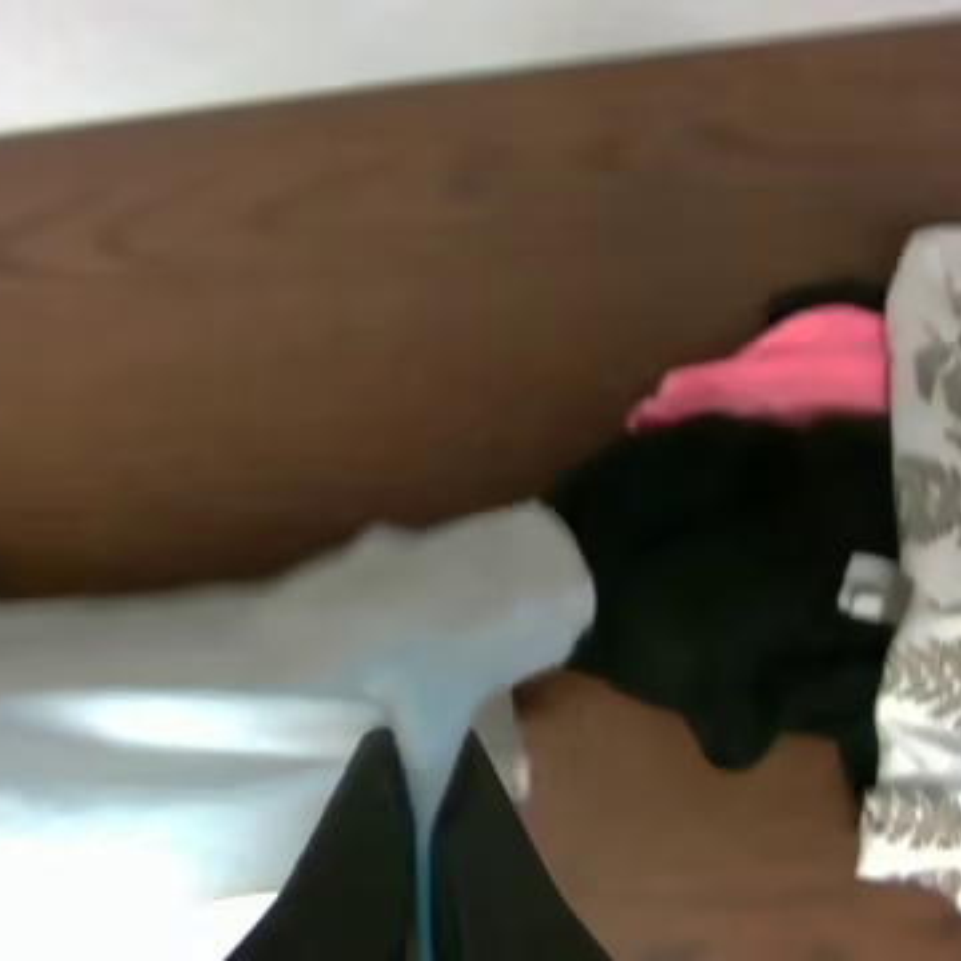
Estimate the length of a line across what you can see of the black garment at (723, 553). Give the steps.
True size ≈ 16.0 cm
Endpoints: (723, 417), (723, 767)
Apparent size = 767 − 417 = 350 px
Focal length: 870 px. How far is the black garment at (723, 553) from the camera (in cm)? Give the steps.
Distance = focal length × true size ÷ apparent size = 870 × 16.0 ÷ 350 = 39.8 cm
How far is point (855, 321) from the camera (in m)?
0.427
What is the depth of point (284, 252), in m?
0.568
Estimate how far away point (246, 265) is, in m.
0.568
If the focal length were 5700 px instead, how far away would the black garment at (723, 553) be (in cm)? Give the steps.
Distance = focal length × true size ÷ apparent size = 5700 × 16.0 ÷ 350 = 260.6 cm
